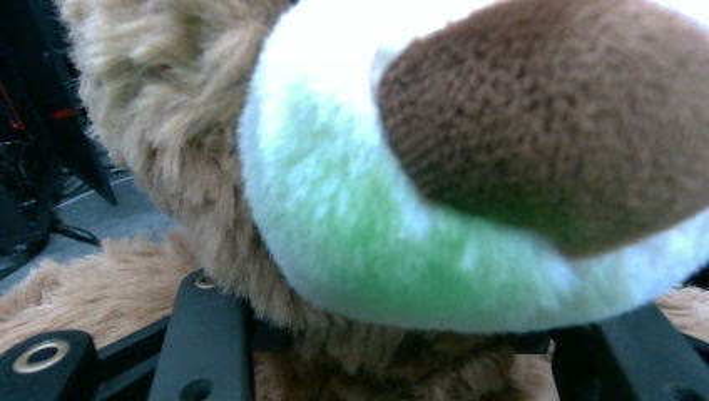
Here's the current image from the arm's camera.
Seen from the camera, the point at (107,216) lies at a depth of 1.61m.
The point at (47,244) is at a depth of 1.46m.
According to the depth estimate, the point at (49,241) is 1.47m from the camera.
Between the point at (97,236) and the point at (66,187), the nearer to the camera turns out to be the point at (97,236).
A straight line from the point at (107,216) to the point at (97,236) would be 0.14m long.
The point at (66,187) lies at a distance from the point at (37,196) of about 0.27m.
